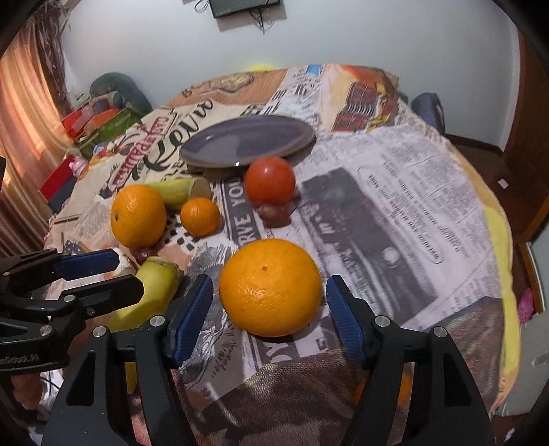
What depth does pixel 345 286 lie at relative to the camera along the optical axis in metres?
0.100

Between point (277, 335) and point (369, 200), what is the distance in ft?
0.489

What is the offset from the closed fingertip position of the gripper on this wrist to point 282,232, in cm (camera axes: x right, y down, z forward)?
(1.1, -3.2, 5.4)

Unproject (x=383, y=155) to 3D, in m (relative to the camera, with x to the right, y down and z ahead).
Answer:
(0.142, -0.088, 0.222)

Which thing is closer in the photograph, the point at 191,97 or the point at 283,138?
the point at 283,138

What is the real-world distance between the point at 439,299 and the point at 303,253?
4.45 inches

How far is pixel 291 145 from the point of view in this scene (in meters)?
0.251

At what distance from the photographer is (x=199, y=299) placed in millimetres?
93

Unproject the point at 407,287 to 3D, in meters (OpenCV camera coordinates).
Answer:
(0.101, 0.044, 0.126)

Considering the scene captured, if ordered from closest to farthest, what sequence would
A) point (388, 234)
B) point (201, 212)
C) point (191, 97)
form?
point (388, 234), point (201, 212), point (191, 97)

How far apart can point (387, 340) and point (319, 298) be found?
58 millimetres

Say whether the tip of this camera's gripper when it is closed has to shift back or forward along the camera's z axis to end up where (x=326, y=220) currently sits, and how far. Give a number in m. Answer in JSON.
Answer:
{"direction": "forward", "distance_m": 0.055}

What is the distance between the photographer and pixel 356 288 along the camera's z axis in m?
0.137

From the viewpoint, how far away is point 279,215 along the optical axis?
0.605 feet

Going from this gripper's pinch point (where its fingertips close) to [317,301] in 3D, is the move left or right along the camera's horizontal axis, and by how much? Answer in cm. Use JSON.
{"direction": "right", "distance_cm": 2.7}

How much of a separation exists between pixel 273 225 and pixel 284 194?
0.029m

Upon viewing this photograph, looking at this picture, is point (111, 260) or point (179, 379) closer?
point (179, 379)

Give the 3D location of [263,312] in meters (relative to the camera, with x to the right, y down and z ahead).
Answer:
(-0.003, 0.044, 0.104)

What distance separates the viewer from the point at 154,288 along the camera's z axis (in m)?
0.132

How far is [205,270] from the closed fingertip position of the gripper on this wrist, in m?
0.063

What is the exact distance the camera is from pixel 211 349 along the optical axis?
120 millimetres

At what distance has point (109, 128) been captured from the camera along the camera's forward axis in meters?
1.055

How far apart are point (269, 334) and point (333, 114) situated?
345 millimetres

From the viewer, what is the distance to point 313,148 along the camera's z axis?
0.256m

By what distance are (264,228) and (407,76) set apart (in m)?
1.476

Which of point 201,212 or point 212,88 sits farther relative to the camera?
point 212,88

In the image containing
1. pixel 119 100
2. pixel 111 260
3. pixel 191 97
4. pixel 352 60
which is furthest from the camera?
pixel 119 100
